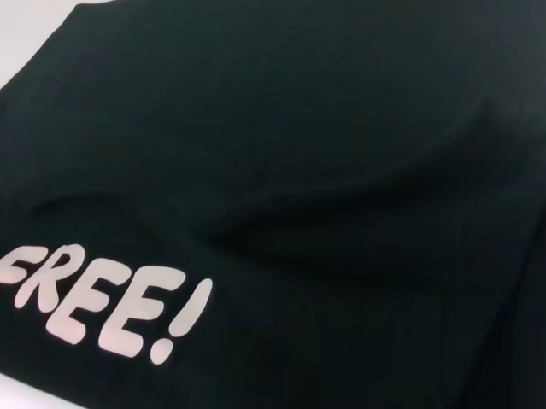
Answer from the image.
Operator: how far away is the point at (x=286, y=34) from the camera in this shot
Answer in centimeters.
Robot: 43.5 centimeters
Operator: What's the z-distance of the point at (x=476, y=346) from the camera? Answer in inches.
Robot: 8.7 inches
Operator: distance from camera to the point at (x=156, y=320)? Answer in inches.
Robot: 11.2 inches
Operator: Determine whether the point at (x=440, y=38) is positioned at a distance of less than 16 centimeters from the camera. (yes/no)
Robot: No
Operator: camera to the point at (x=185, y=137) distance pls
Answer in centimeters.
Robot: 38.9 centimeters
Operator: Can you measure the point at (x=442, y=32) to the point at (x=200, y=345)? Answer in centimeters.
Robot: 26.9 centimeters
